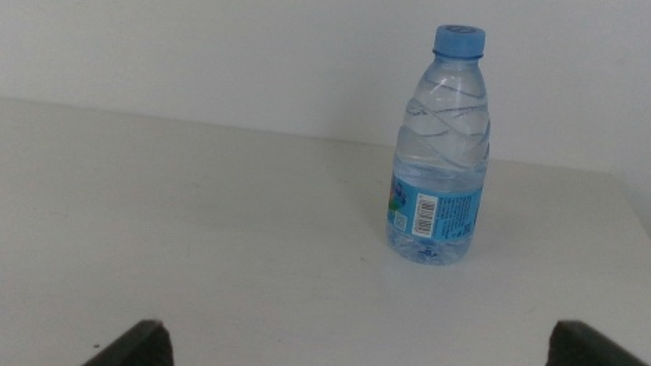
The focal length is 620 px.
[INFO] the bottle max extent: 17.2 centimetres
[INFO] the bottle width (real): 6.2 centimetres
